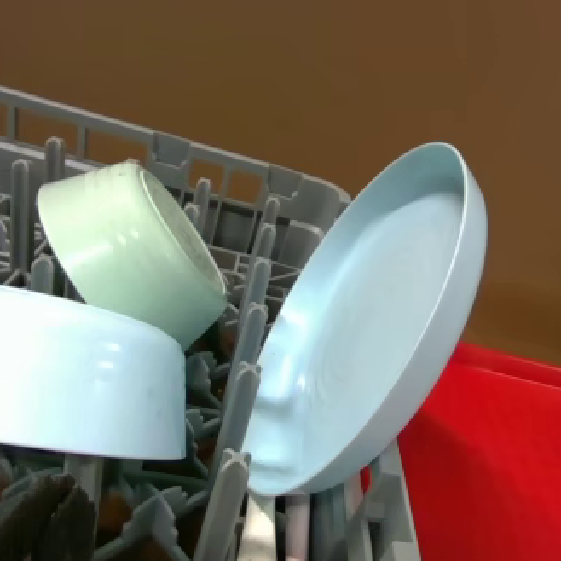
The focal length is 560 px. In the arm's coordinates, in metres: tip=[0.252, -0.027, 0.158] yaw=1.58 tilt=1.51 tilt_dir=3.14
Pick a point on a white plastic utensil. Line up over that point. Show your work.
White plastic utensil: at (4, 365)
Where the gripper would land: below the picture
Offset right in the picture ~ -0.095 m
Offset up in the picture ~ 0.071 m
Picture right, in the arm's axes = (cos(yaw), sin(yaw)) = (cos(1.58), sin(1.58)) = (-0.009, 1.000)
Picture up, in the arm's axes = (-sin(yaw), cos(yaw)) = (-1.000, -0.009)
Move = offset right * picture right + offset up * picture up = -0.095 * (-0.009, 1.000) + 0.071 * (-1.000, -0.009) = (-0.070, -0.096) m
Target = tip + move = (0.252, -0.027) + (-0.070, -0.096) = (0.182, -0.123) m
Distance to move = sqrt((-0.070)**2 + (-0.096)**2) = 0.119 m
Lined up before moving (within 0.02 m)? 0.119 >= 0.02, so no
